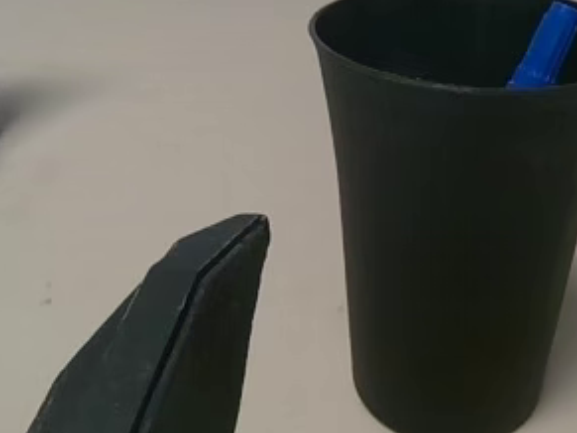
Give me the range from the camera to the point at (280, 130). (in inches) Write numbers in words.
sixteen inches

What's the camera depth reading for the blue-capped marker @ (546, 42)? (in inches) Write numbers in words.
eight inches

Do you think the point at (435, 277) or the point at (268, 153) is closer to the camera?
the point at (435, 277)

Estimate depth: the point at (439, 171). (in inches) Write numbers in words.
seven inches

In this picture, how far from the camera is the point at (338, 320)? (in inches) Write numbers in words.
eleven inches

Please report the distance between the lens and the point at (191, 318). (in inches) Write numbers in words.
four inches

